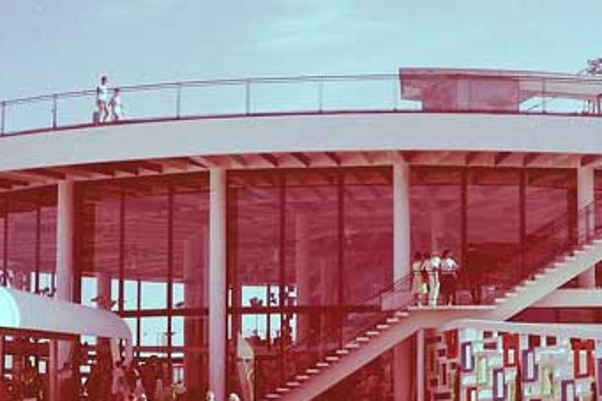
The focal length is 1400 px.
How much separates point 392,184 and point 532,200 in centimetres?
379

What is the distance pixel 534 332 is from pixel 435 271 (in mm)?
6667

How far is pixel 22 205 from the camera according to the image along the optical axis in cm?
4093

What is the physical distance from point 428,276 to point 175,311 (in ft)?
25.7

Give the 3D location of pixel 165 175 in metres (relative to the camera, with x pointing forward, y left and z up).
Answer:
(38.28, 3.70, 0.67)

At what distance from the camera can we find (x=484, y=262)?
35445 millimetres

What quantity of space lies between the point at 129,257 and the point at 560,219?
1195cm

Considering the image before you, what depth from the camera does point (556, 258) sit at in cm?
3512

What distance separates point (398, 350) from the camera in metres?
34.6

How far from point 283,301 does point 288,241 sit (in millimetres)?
1670

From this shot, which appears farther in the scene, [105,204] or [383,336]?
[105,204]

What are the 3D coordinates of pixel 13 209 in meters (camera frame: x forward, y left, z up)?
(40.99, 8.38, -0.26)

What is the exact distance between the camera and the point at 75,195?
129 feet

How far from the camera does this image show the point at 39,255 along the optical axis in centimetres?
4056

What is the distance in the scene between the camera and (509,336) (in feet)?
92.2

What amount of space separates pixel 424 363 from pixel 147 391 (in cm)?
697

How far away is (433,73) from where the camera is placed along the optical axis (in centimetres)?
3574

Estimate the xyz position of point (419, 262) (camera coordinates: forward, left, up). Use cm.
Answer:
(3390, -288, -150)

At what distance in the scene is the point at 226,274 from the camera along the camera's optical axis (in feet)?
121

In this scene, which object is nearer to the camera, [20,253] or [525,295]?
[525,295]
